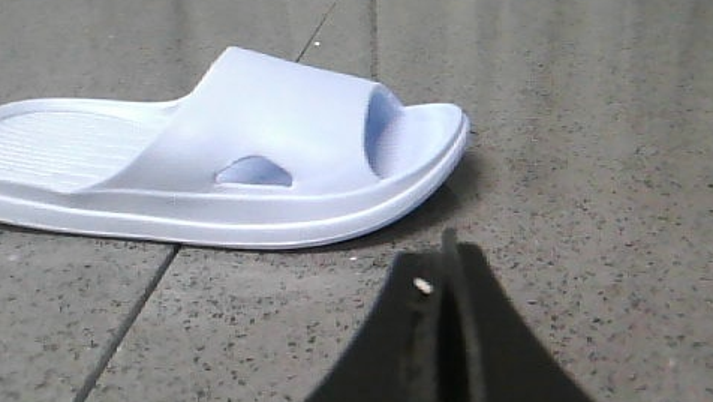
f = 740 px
claw tip to the slipper located at x=282, y=155 distance: 19.7 cm
